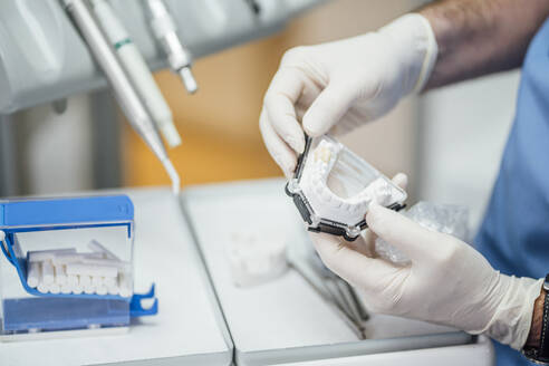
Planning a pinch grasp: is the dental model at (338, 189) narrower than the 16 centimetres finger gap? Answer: yes
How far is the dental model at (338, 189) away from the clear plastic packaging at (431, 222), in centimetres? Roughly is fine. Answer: ~9 centimetres
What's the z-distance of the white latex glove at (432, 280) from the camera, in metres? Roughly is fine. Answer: ~0.62 metres
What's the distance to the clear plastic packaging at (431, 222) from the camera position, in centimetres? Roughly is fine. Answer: ~69 centimetres
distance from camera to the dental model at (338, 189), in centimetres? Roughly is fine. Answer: ~65 centimetres
